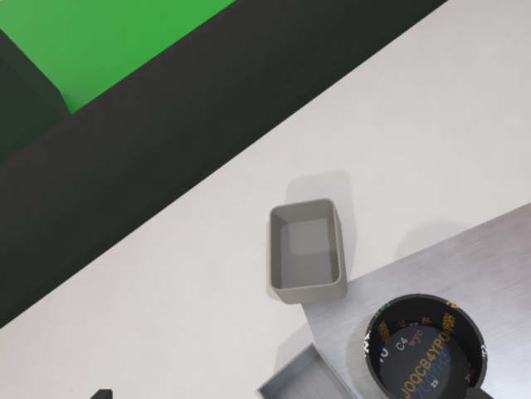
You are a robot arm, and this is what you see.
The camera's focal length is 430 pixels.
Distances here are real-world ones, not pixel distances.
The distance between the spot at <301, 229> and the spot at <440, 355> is 22 centimeters.
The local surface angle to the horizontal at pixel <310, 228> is 0 degrees.
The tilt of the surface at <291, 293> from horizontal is 89 degrees.
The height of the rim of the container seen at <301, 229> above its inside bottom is 4 centimeters.
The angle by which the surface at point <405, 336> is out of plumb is 90 degrees.
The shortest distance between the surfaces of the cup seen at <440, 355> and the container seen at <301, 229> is 6 centimeters.
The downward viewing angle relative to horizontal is 53 degrees.
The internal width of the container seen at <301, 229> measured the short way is 8 centimeters.
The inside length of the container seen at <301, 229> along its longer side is 11 centimeters.
